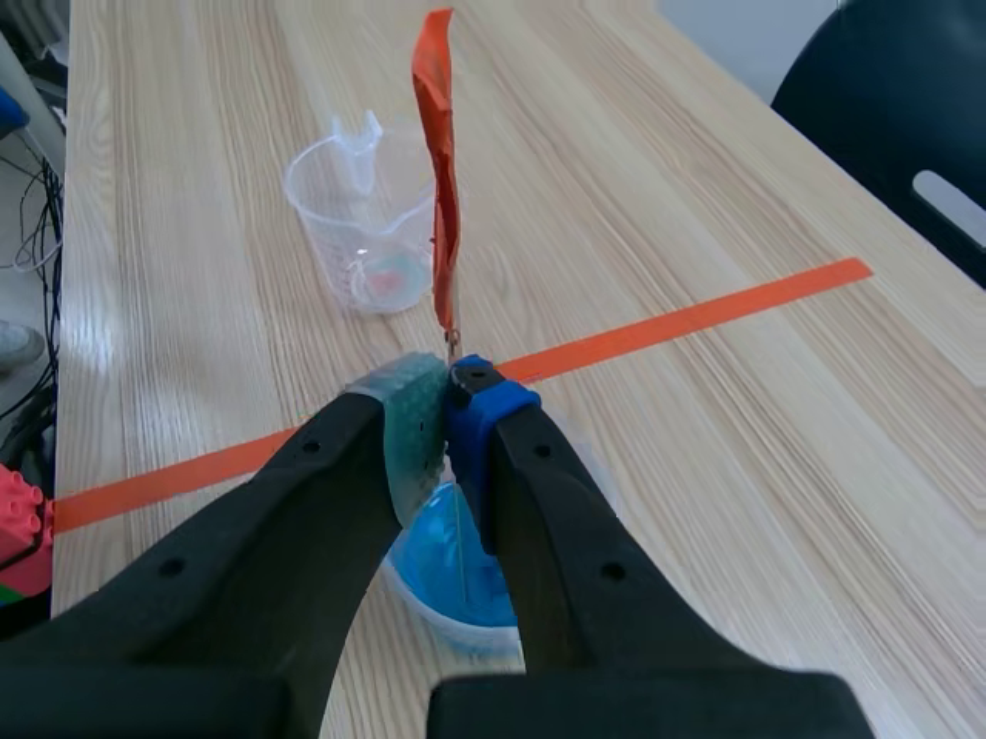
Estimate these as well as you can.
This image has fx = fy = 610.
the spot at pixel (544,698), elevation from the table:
25.5cm.
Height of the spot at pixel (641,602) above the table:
24.1cm.
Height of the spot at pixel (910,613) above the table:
0.0cm.
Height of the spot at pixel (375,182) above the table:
4.8cm.
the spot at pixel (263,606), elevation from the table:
23.1cm.
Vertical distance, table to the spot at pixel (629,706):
25.5cm.
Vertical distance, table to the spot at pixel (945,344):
0.0cm.
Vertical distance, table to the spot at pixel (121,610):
24.4cm.
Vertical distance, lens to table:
30.6cm.
